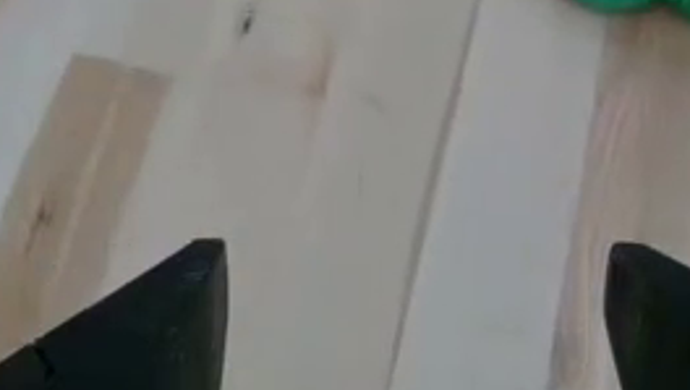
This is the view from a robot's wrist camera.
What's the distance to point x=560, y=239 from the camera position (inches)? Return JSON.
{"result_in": 10.5}
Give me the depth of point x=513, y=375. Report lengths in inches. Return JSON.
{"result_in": 9.9}
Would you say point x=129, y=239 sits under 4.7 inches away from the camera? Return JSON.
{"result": false}
